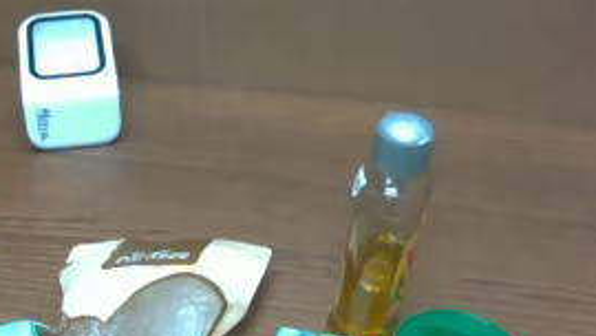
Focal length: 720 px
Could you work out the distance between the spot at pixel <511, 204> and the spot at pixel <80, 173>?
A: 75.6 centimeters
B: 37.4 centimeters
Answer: B
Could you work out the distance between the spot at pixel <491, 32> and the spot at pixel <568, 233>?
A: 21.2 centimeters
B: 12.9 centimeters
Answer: A
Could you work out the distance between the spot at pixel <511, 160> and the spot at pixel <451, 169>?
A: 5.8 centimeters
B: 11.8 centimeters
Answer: A
